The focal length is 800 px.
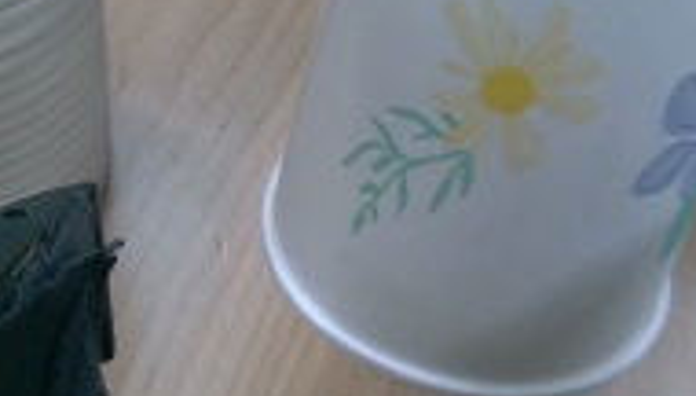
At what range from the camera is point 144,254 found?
20.7 centimetres

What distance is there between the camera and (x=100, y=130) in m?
0.198

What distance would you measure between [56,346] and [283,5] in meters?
0.202

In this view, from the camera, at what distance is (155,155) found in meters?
0.224

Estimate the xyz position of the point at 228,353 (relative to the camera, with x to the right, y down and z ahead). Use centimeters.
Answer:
(-2.9, 3.9, 19.6)

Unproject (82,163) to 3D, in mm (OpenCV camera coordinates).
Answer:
(-65, -8, 195)

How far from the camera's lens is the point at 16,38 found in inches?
5.78

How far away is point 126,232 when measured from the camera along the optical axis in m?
0.209

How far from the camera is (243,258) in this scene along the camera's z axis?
0.695 feet

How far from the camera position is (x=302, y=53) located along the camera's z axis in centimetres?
25.7

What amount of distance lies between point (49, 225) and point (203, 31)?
17.9 cm

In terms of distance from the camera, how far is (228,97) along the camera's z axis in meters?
0.241

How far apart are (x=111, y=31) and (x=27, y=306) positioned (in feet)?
0.608

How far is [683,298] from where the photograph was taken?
0.770ft

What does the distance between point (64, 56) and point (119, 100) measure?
0.070 meters

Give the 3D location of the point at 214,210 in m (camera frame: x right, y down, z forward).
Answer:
(-0.036, 0.004, 0.218)
